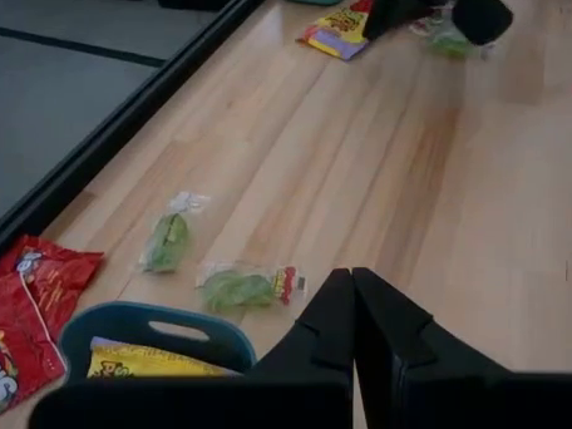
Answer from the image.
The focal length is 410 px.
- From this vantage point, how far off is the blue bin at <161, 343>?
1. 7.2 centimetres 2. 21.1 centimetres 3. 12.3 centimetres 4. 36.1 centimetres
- 2.
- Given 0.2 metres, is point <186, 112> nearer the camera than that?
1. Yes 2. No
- 2.
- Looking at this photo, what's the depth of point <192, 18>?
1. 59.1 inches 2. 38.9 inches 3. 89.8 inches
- 3.
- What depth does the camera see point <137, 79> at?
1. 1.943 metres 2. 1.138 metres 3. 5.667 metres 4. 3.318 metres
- 1.
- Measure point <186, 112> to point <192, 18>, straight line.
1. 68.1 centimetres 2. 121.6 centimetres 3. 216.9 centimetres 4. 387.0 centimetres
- 3.
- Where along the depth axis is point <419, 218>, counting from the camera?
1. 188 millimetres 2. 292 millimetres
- 2.
